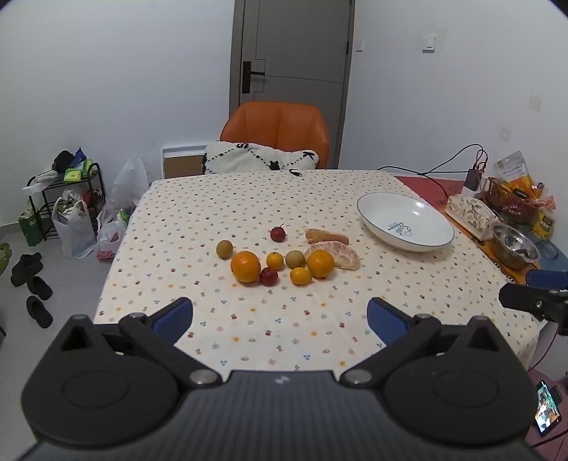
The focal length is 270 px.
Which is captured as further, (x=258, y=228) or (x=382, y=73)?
(x=382, y=73)

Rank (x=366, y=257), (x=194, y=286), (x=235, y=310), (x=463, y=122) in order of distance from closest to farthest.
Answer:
(x=235, y=310)
(x=194, y=286)
(x=366, y=257)
(x=463, y=122)

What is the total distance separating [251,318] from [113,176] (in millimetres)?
1921

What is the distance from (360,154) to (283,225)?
152.8 cm

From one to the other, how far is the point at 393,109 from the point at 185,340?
5.216 ft

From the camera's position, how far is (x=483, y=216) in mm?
480

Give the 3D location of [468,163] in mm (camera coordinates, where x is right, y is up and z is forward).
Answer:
(826, 324, 919)

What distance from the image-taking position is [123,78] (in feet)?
4.337

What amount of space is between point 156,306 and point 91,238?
162.6cm

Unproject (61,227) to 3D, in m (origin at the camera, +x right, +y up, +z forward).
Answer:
(-1.454, 0.060, 1.296)

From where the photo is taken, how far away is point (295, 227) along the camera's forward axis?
0.486 meters

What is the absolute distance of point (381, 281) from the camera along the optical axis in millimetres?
372

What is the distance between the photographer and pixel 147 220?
475 mm

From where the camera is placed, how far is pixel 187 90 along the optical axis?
4.997 ft

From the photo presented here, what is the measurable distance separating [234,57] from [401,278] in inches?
69.06

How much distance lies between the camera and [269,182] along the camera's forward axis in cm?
65.7

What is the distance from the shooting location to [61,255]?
4.733ft

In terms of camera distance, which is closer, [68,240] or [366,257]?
[366,257]

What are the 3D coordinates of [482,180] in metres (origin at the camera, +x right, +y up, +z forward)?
(0.688, 0.194, 0.695)

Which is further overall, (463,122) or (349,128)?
(349,128)

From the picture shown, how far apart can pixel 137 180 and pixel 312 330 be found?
160.1 cm

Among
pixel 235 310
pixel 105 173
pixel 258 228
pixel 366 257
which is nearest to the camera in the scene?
pixel 235 310

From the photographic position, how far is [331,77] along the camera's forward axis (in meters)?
1.710
